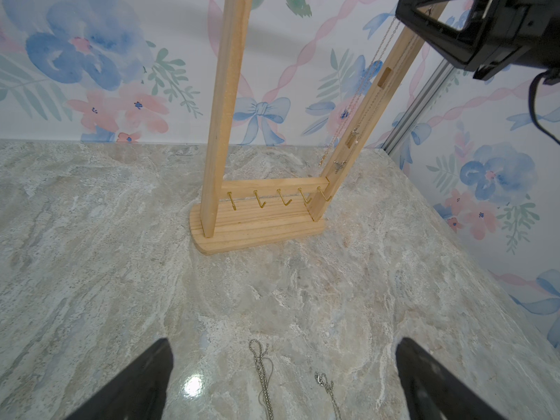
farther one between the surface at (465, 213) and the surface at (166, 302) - The surface at (465, 213).
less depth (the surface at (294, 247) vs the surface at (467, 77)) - The surface at (294, 247).
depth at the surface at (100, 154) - 16.1 inches.
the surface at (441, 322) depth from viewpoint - 16.8 inches.
